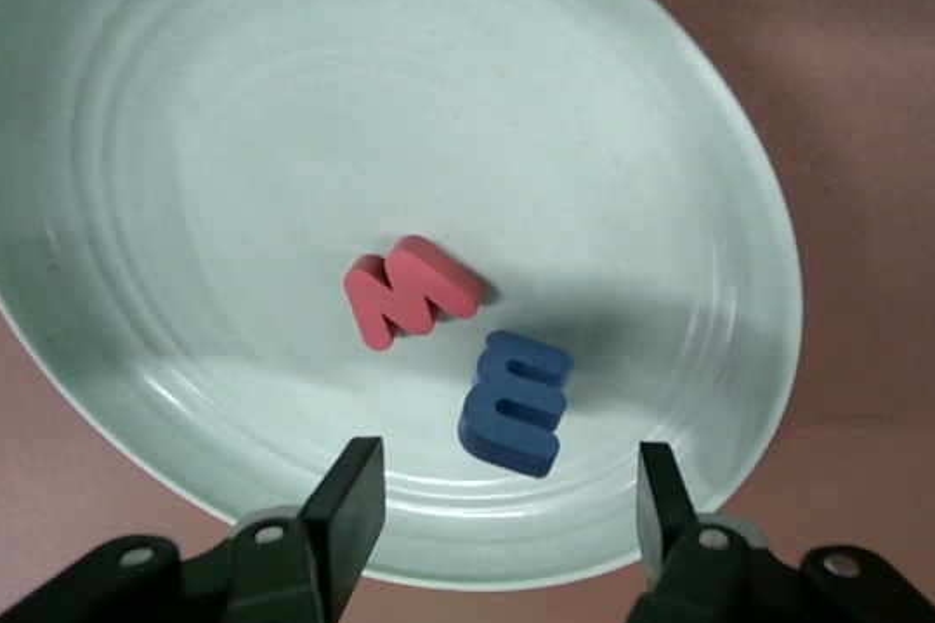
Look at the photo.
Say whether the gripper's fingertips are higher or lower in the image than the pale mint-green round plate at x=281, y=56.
lower

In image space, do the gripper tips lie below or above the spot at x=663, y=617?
above

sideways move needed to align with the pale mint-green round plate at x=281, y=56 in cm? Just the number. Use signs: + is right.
-5

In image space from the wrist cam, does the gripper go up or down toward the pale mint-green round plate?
up

